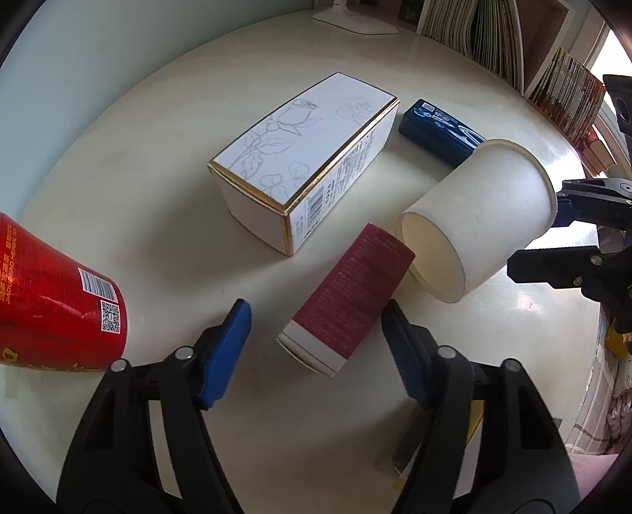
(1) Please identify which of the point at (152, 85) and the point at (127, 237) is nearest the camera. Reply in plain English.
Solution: Of the point at (152, 85) and the point at (127, 237), the lower depth value goes to the point at (127, 237).
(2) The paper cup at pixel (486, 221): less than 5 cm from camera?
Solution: no
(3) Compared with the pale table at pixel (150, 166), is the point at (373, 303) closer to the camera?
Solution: yes
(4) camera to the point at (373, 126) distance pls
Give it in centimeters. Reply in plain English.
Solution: The camera is separated from the point at (373, 126) by 11.5 cm.
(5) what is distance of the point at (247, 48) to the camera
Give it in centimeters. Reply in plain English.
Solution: The scene depth at the point at (247, 48) is 25.3 cm.
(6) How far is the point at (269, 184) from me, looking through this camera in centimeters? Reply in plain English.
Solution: The range from the camera to the point at (269, 184) is 9.7 cm.
